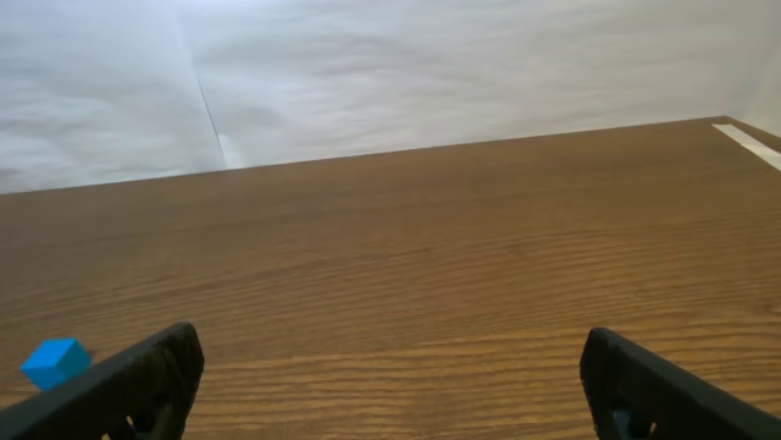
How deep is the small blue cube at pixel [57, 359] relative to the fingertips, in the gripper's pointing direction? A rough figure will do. 0.14 m
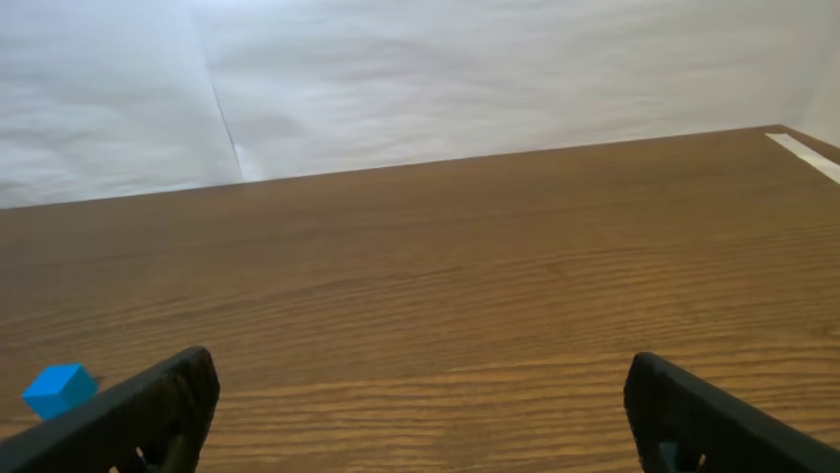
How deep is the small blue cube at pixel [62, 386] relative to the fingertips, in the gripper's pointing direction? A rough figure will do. 0.14 m
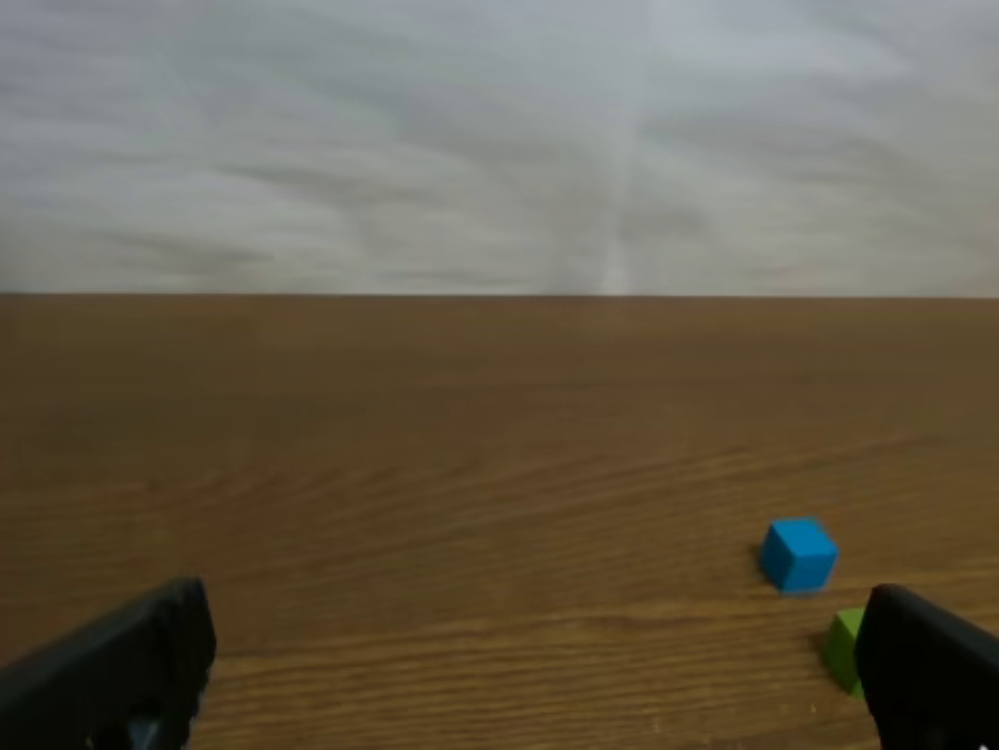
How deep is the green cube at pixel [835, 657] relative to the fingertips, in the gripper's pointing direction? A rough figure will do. 0.16 m
